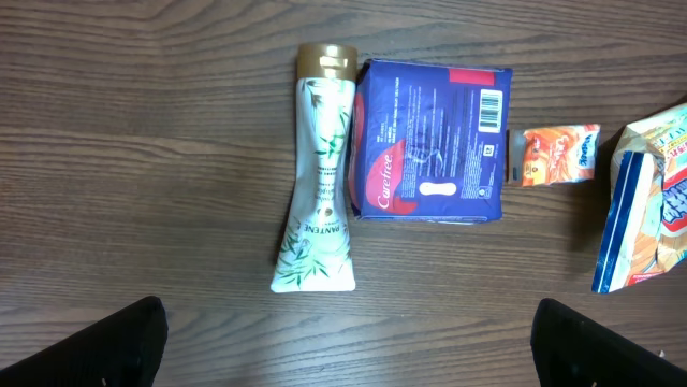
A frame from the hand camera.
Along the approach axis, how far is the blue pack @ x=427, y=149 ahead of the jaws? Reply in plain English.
About 18.5 centimetres, forward only.
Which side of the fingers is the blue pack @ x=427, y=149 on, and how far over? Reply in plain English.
6.4 centimetres right, more or less.
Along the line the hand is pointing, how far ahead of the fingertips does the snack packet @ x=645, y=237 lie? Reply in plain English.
Approximately 17.7 centimetres.
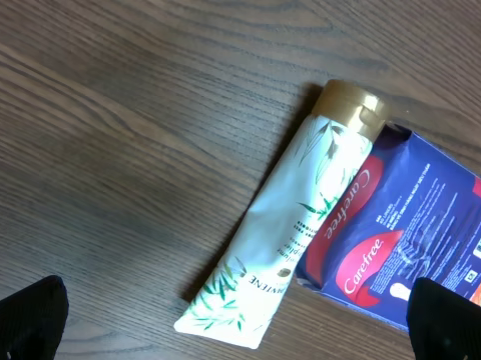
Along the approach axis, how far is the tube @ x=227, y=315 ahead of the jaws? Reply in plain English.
About 9.8 centimetres, forward only.
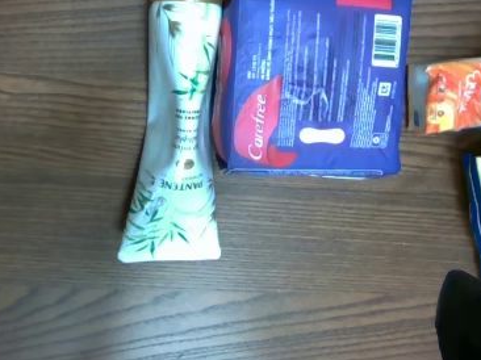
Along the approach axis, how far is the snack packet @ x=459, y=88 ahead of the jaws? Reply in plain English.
About 22.2 centimetres, forward only.
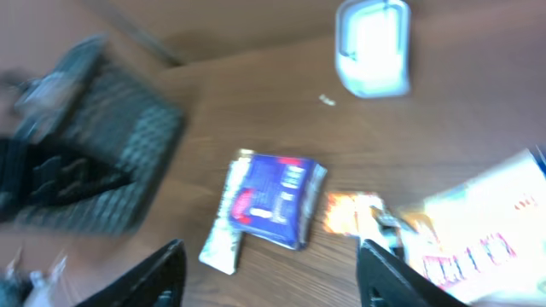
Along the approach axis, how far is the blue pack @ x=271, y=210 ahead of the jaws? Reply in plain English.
About 25.7 centimetres, forward only.
